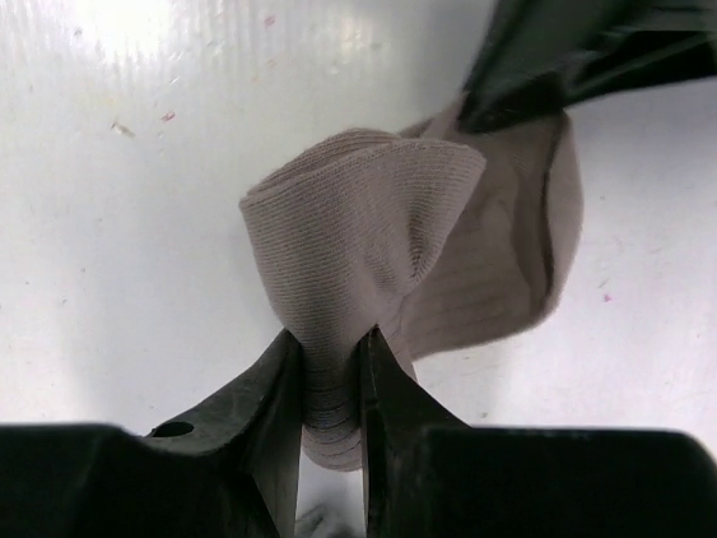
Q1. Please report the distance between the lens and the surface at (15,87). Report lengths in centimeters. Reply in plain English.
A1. The estimated depth of the surface at (15,87) from the camera is 14.5cm.

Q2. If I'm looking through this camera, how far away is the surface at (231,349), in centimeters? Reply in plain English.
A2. The surface at (231,349) lies at roughly 18.0cm from the camera.

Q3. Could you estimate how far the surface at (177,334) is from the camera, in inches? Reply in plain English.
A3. The surface at (177,334) appears at a camera distance of 6.9in.

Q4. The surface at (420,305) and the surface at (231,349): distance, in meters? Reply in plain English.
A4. The actual distance between the surface at (420,305) and the surface at (231,349) is close to 0.070m.

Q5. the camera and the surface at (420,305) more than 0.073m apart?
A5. yes

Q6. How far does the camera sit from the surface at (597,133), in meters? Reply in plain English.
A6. The surface at (597,133) appears at a camera distance of 0.178m.

